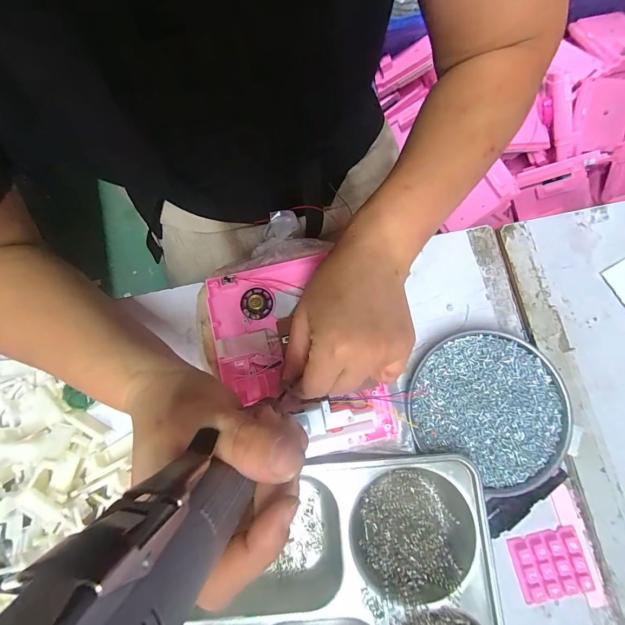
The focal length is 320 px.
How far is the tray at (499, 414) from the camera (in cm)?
29.0
